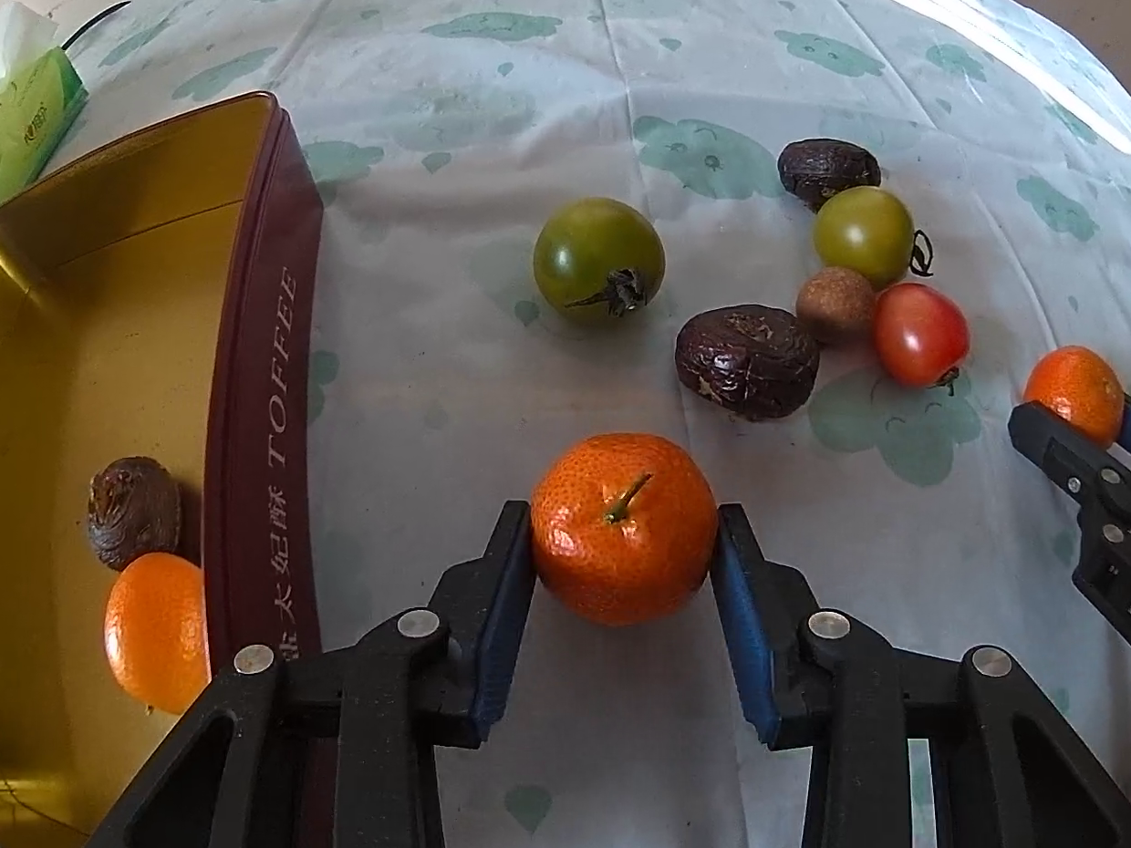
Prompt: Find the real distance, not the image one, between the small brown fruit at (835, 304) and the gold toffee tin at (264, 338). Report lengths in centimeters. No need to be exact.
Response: Straight line: 16 centimeters.

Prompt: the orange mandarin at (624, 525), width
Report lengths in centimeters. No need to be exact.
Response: 4 centimeters or so.

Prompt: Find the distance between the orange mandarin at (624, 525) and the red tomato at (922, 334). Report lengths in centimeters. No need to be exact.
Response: Estimated: 11 centimeters.

